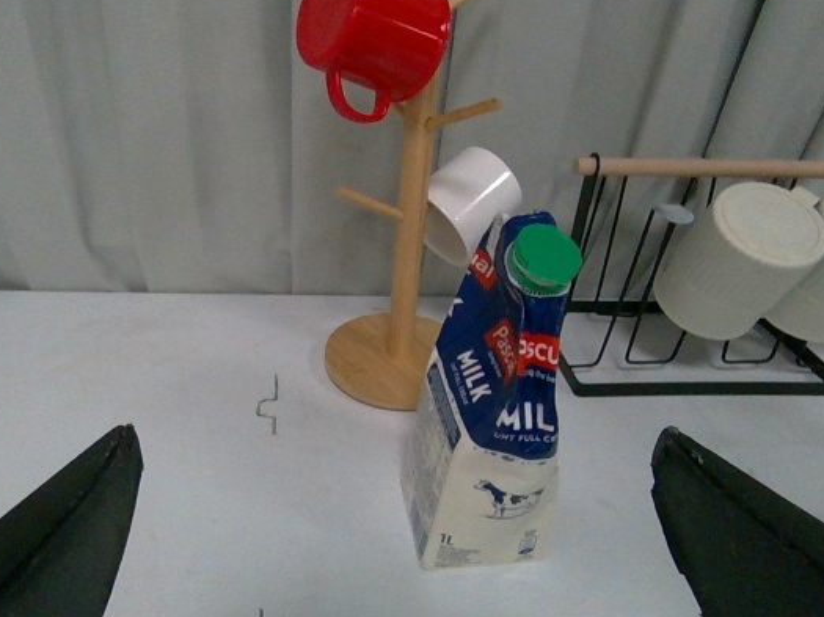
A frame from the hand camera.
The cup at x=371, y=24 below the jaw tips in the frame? No.
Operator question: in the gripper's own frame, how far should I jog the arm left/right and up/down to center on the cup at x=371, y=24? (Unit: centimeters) Shift 1.6 cm to the right and 2.9 cm up.
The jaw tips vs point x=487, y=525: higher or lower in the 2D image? In the 2D image, the jaw tips appear higher than point x=487, y=525.
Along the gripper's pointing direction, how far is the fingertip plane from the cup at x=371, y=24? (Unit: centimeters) Looks like 30.0 cm.
